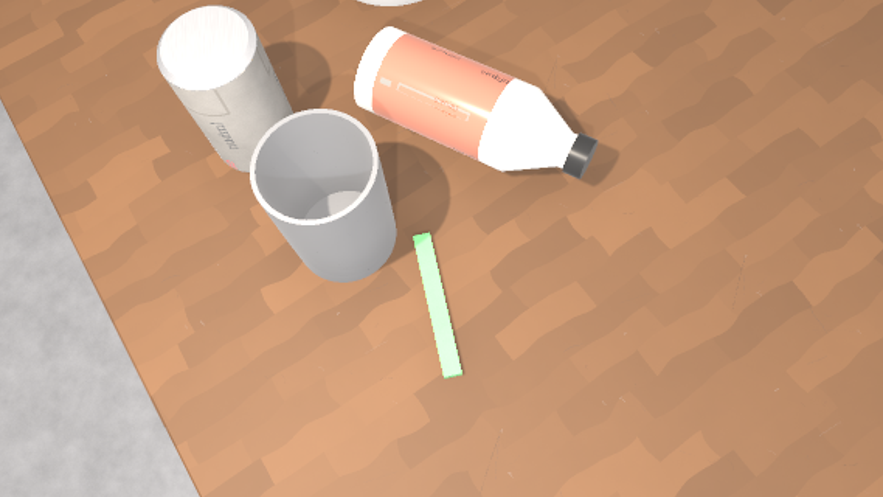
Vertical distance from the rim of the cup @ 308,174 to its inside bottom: 0.108m
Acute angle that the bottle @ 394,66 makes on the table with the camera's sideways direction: 29°
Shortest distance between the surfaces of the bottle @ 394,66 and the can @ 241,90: 0.050m
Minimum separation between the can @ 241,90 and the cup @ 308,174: 0.041m
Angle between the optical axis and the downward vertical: 21°
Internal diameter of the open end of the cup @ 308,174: 0.072m
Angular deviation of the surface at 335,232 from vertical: 1°
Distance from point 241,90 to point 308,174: 0.075m
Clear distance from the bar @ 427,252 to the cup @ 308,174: 0.013m
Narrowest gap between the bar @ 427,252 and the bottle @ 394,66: 0.062m
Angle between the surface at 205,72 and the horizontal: 1°
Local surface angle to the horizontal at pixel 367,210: 90°
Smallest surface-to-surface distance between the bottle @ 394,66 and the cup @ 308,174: 0.049m
